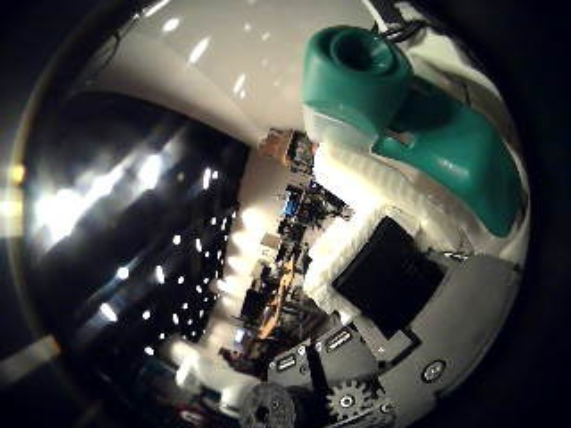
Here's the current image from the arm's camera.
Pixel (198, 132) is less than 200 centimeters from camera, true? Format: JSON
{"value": false}
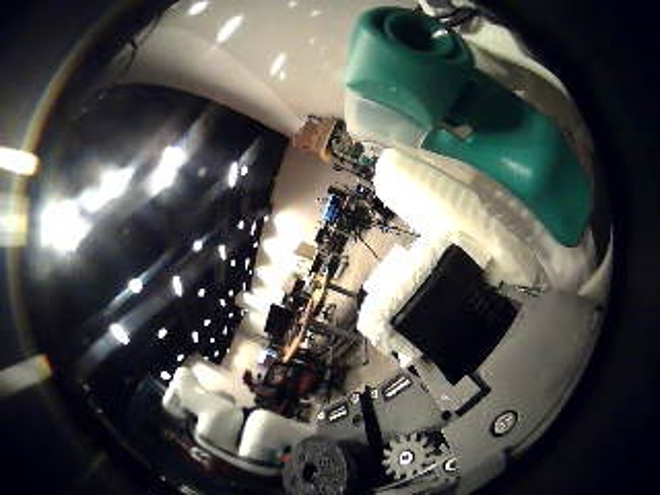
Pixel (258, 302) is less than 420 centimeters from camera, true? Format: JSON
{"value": false}
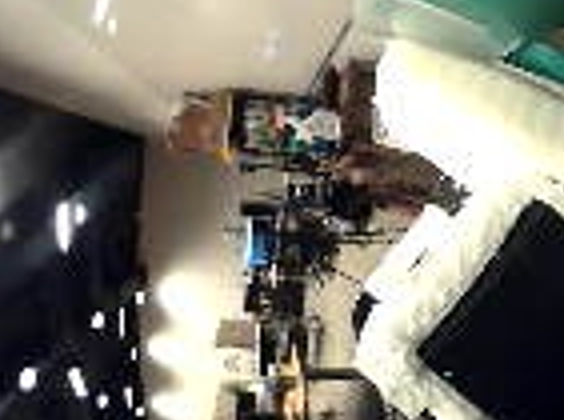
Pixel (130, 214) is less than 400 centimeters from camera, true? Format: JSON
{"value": false}
